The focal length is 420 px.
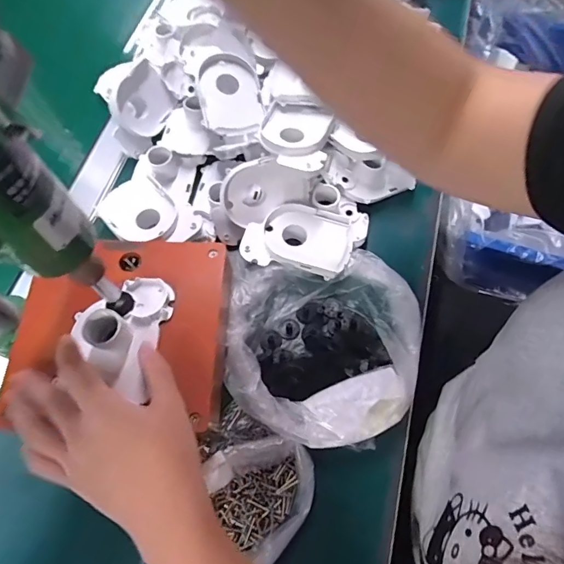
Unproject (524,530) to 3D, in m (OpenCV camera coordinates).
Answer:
(0.134, 0.137, 0.221)

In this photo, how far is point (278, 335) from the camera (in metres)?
0.396

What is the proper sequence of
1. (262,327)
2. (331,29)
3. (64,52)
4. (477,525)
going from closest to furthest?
(331,29) → (477,525) → (262,327) → (64,52)

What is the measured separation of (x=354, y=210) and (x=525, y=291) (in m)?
0.345

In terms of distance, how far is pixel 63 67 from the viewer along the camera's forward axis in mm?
973

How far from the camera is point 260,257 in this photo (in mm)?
394

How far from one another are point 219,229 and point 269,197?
59mm

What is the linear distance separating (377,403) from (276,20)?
271 millimetres

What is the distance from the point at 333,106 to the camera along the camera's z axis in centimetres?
26.2

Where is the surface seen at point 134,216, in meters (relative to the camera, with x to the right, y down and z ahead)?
(-0.144, -0.064, 0.421)

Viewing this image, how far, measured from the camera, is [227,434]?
0.349 meters

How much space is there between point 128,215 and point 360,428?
0.294 meters

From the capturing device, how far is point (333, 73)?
0.788 feet

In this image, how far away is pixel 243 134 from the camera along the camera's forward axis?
43.5 cm

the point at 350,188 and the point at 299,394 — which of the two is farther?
the point at 350,188

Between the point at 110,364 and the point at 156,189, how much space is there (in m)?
0.199

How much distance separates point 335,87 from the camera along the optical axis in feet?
0.811

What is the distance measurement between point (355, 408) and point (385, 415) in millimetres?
25

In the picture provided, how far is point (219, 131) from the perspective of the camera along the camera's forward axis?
0.437 meters

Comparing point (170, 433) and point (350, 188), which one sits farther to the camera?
point (350, 188)

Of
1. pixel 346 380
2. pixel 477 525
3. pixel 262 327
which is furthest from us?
pixel 262 327

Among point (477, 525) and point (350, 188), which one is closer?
point (477, 525)

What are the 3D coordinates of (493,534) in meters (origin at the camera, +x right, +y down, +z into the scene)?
(0.121, 0.145, 0.232)
